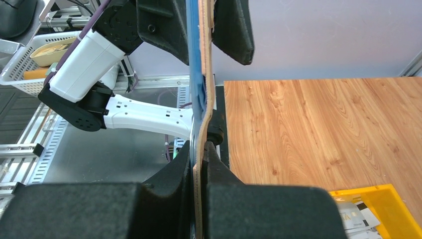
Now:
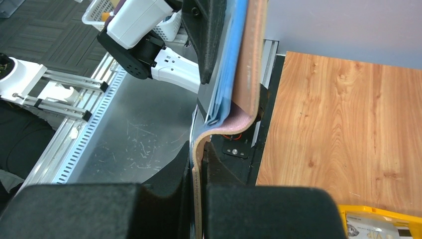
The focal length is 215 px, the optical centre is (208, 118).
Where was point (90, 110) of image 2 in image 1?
[22, 181]
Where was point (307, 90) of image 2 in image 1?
[250, 109]
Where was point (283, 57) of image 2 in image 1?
[222, 86]
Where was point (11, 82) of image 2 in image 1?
out of view
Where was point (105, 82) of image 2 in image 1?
[39, 145]
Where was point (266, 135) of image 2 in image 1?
[228, 157]
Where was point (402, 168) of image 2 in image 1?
[340, 154]
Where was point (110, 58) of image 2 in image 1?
[40, 118]
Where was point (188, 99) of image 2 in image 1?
[143, 142]
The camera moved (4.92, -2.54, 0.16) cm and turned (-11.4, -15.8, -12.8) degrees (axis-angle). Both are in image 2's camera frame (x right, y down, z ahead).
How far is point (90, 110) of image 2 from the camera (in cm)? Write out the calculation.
Same point in image 1: (22, 181)
Lens distortion: small
With the camera's turn undone = (22, 181) rotated by (11.4, 15.8, 12.8) degrees = (106, 101)
Shift in x = 106 - 90 = 16 px
Pixels from centre = 106 - 208 = -102 px
Depth = (focal length * move right - pixels from centre * move ahead) / shift = (215 * 4.92 - (-102) * 0.16) / 16 = (1057.8 - (-16.32)) / 16 = 1074.12 / 16 = 67.1 cm
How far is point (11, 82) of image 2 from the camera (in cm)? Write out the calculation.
Same point in image 1: out of view, so can't triangulate
Depth ~ 68.4 cm
